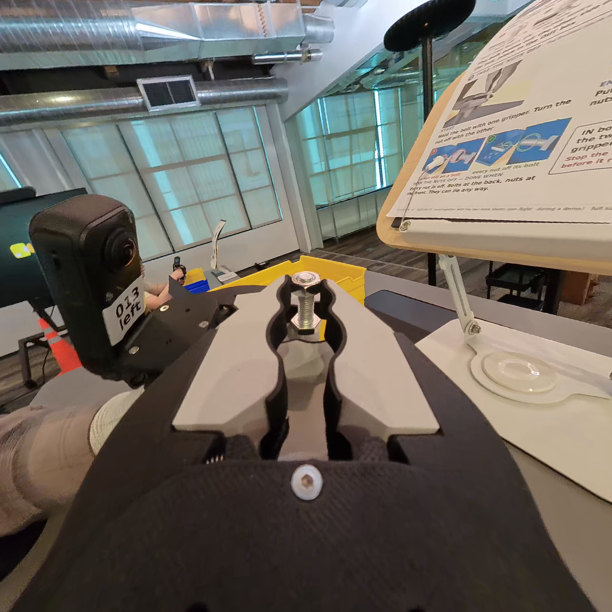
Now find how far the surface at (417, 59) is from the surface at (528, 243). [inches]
230.8 in

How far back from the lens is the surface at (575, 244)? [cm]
15.9 cm

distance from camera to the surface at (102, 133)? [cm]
383.8 cm

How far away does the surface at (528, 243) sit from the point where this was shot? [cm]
17.9 cm

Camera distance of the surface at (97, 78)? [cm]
337.6 cm

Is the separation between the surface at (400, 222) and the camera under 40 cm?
yep

